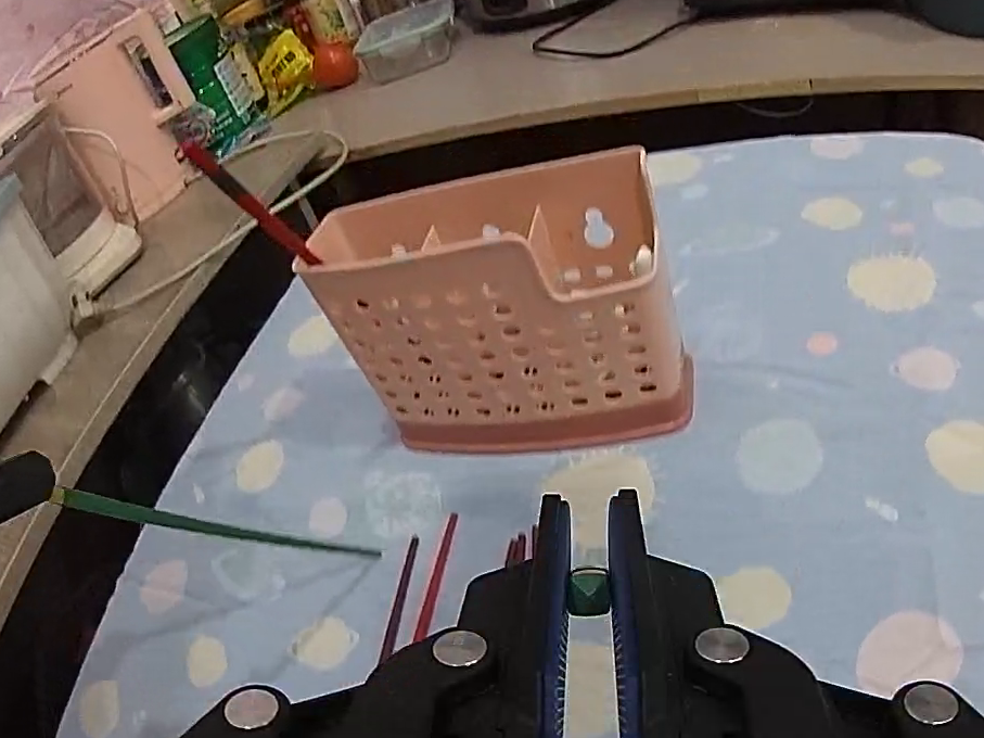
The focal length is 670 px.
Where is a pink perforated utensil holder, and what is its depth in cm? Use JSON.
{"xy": [506, 309], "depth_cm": 32.8}
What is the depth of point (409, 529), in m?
0.375
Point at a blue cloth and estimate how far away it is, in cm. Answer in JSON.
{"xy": [921, 471], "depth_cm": 31.3}
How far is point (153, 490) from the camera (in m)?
0.682
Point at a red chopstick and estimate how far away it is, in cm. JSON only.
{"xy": [282, 236], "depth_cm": 31.0}
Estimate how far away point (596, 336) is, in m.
0.339
